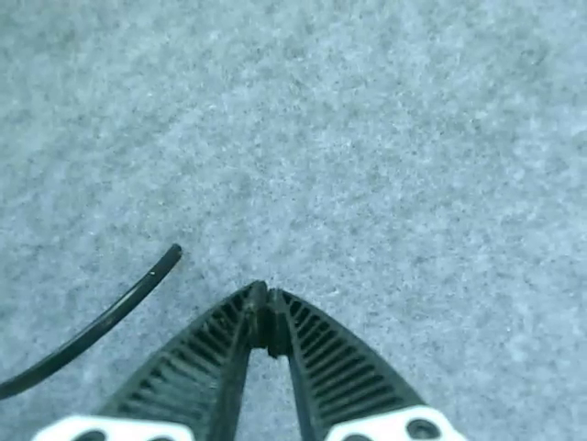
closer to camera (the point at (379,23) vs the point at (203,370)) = point at (203,370)
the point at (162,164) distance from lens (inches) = 6.4
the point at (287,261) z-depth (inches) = 6.0
